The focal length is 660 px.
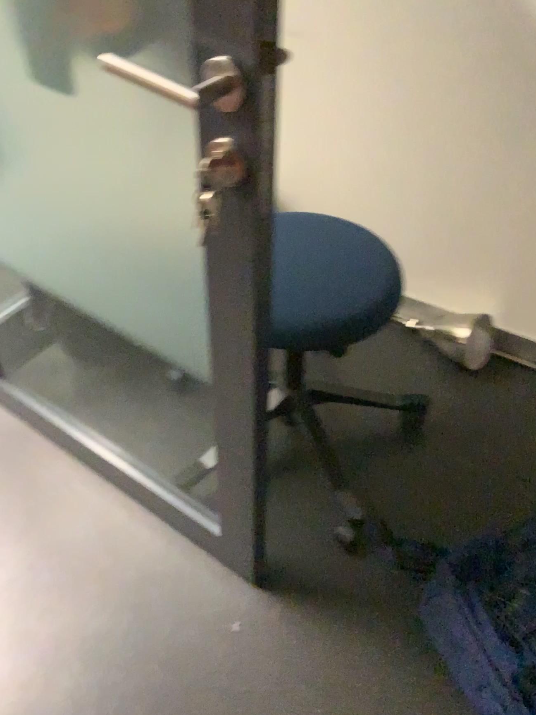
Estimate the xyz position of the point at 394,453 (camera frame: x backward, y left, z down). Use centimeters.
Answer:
(-163, -31, 23)

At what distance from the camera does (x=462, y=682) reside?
1175 millimetres

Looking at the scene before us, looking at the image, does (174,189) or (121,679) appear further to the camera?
(121,679)

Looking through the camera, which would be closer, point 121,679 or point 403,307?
point 121,679

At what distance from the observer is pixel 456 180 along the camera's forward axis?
5.50 feet

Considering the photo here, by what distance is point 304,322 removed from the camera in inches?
47.1

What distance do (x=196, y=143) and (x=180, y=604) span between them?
3.09ft

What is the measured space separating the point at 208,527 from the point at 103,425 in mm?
430

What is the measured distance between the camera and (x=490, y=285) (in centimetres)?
180

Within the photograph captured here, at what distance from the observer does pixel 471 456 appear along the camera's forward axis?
63.9 inches

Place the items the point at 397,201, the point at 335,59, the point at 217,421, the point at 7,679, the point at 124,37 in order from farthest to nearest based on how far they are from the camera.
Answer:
1. the point at 397,201
2. the point at 335,59
3. the point at 7,679
4. the point at 217,421
5. the point at 124,37

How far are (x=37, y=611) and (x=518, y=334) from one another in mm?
1386

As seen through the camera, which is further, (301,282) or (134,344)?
(134,344)

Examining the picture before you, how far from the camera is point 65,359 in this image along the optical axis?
185 cm

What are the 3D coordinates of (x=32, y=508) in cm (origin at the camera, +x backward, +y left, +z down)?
(-149, 53, 34)

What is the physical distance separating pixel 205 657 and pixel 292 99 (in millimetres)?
1386

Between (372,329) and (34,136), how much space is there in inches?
26.0

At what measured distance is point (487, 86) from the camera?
151 cm

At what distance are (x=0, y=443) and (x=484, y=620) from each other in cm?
117

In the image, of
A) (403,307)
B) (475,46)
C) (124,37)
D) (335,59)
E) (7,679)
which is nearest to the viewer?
(124,37)

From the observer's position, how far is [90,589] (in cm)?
135

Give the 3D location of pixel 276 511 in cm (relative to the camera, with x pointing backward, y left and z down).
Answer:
(-151, -2, 35)

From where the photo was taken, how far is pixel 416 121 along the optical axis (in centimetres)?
165
